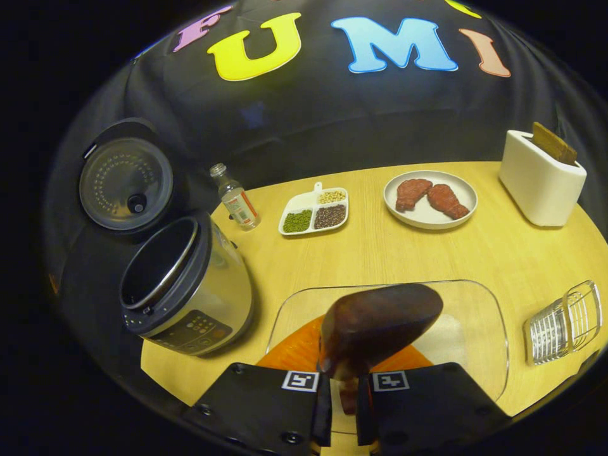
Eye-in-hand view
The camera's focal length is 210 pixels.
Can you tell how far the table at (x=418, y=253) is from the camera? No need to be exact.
11 in.
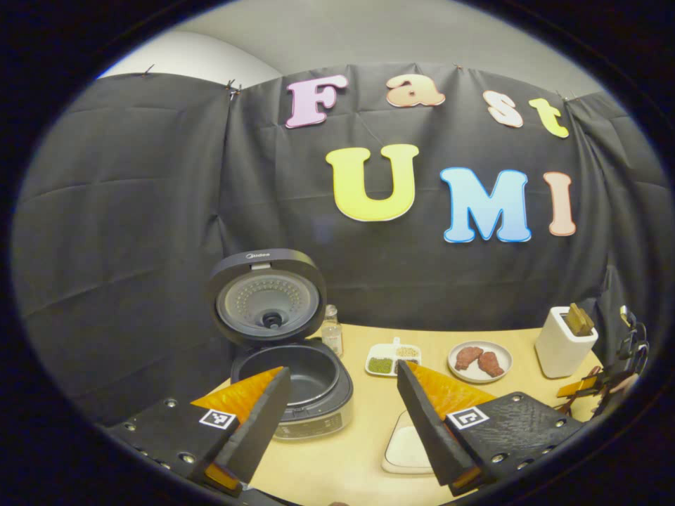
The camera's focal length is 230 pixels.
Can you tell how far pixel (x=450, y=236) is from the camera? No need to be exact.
29 in.
